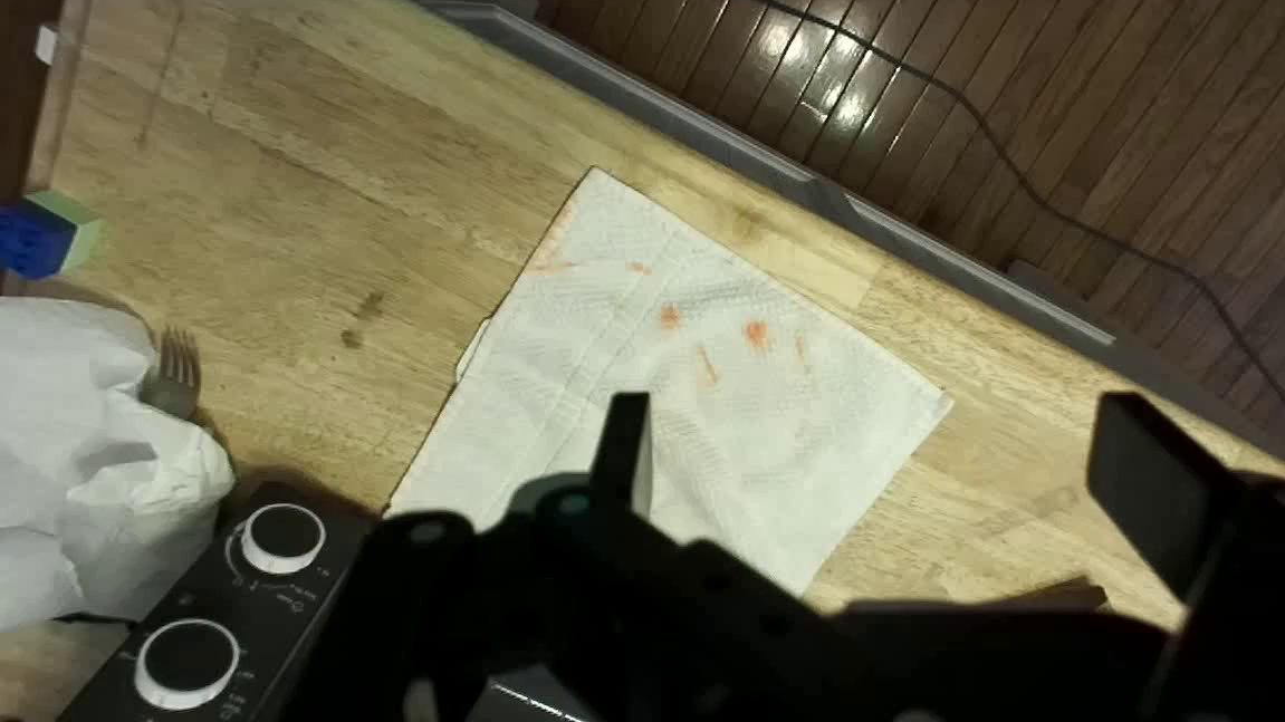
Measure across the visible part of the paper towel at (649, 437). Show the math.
Actual span ~ 27.8 cm
Edges: (483, 332), (831, 552)
Span in pixels = sqrt((831 - 483)**2 + (552 - 332)**2) = 412 px
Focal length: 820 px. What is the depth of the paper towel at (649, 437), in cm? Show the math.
Distance = focal length * actual span / span in pixels = 820 * 27.8 / 412 = 55.3 cm
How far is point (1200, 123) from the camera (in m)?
1.37
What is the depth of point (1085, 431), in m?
0.54
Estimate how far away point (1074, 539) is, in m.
0.57
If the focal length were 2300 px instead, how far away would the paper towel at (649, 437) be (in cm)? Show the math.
Distance = focal length * actual span / span in pixels = 2300 * 27.8 / 412 = 155.2 cm
